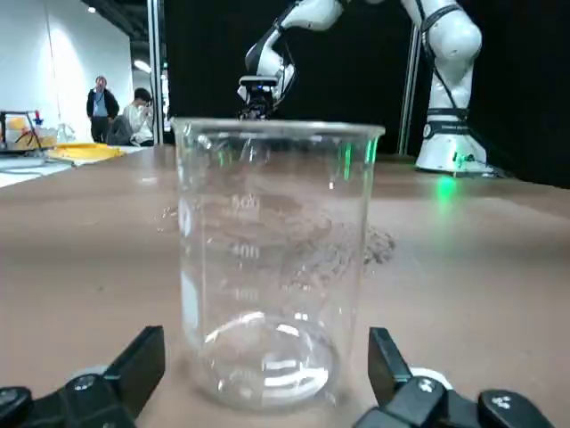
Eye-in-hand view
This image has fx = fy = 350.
camera-to-surface at column 526, row 77 minus camera-to-surface at column 488, row 311? Answer in cm. No need to be exact. Write numbers in words. Sixty-seven centimetres.
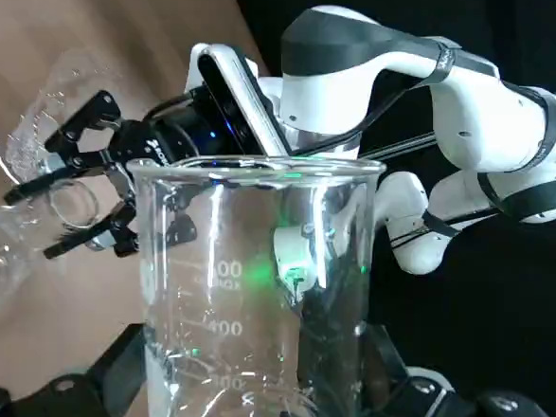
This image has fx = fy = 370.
camera-to-surface at column 109, row 343 minus camera-to-surface at column 96, row 167? Answer in cm. No need to be exact. Write numbers in words. Fifteen centimetres.
